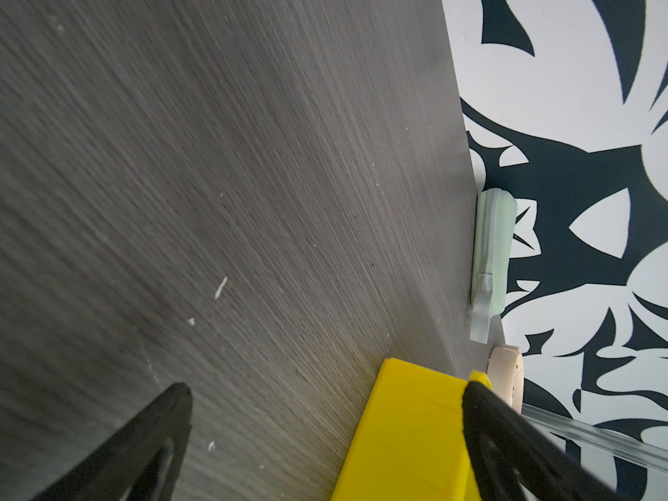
> Under 4 cm from the camera, pixel (x=110, y=175)?
No.
> Roughly how far is pixel (x=110, y=175) from the green case near (x=494, y=247) in the actual scene? Answer in a sentence.
The direct distance between pixel (x=110, y=175) and the green case near (x=494, y=247) works out to 44.1 cm.
> Compute the depth of the green case near (x=494, y=247) in camera coordinates. Answer in a sentence.
The camera depth at the green case near (x=494, y=247) is 41.2 cm.
